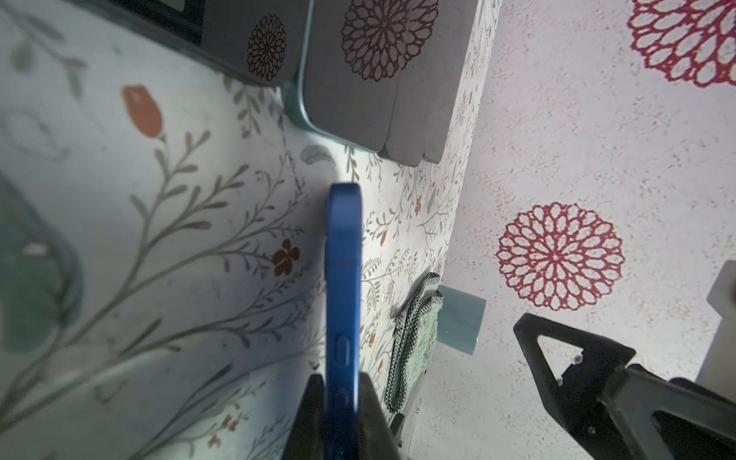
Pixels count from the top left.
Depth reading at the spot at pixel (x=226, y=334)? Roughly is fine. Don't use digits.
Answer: three inches
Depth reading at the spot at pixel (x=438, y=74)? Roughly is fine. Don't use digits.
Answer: eight inches
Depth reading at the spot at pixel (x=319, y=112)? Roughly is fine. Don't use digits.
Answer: four inches
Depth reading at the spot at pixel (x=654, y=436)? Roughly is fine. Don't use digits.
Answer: five inches
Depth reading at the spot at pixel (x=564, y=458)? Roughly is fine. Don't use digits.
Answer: twenty-one inches
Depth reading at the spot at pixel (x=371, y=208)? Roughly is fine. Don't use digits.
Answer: seven inches
